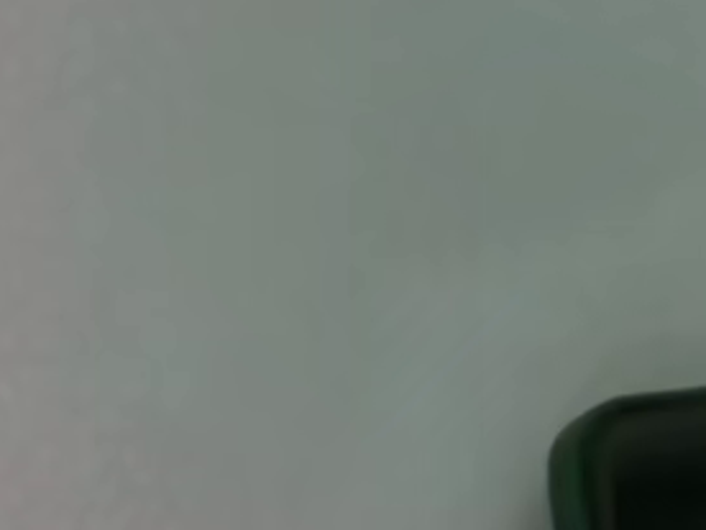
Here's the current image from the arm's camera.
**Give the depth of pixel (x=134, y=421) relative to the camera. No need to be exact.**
It's about 9 inches away.

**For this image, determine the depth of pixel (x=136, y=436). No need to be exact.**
I'd estimate 9 inches.

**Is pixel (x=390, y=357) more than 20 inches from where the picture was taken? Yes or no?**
no

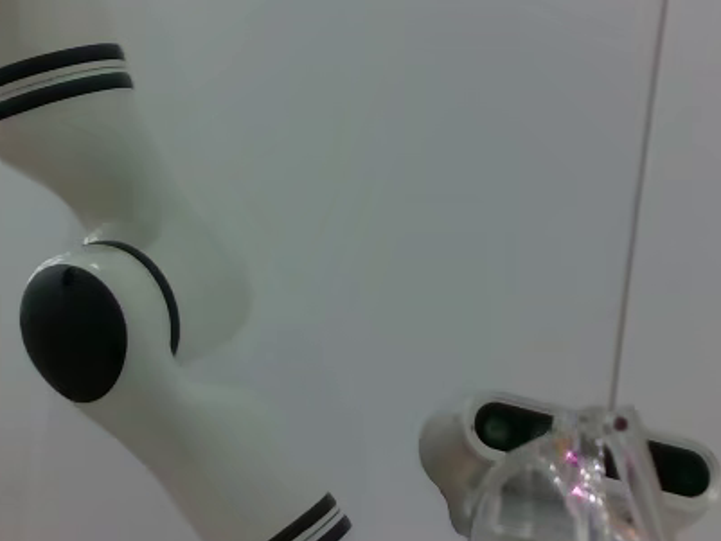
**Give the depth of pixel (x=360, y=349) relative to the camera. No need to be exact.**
It's about 29 inches away.

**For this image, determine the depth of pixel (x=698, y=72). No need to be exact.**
I'd estimate 29 inches.

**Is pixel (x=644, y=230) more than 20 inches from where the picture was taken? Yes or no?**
yes

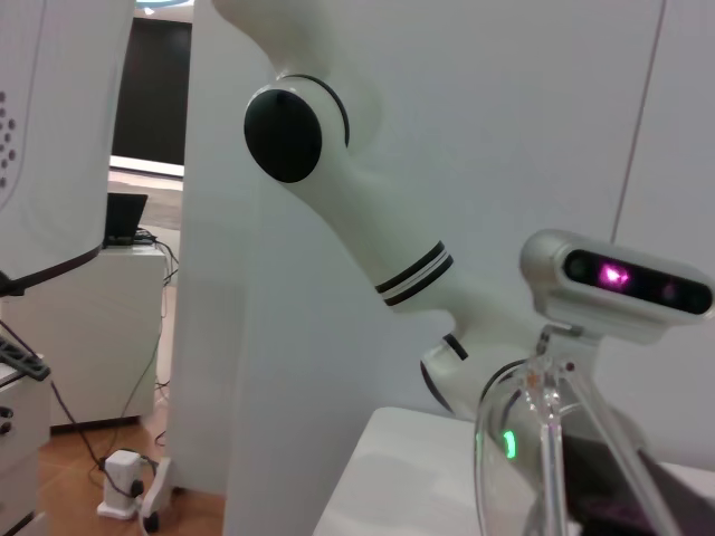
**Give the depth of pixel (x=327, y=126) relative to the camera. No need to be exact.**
It's about 16 inches away.

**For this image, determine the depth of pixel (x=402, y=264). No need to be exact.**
I'd estimate 17 inches.

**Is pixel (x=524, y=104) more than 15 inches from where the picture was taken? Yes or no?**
yes

